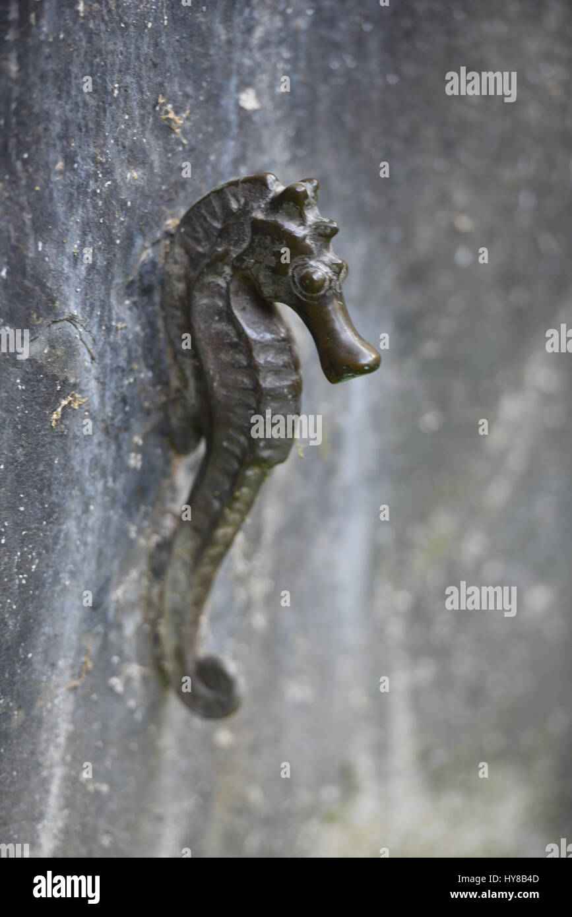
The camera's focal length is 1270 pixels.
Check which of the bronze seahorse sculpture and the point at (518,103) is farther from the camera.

The point at (518,103)

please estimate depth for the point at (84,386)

About 36.3 cm

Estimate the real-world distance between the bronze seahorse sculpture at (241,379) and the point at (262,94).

About 9.9 cm

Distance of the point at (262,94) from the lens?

About 40.4 cm

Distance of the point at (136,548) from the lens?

About 39.4 cm

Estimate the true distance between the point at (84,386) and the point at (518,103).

About 21.5 cm

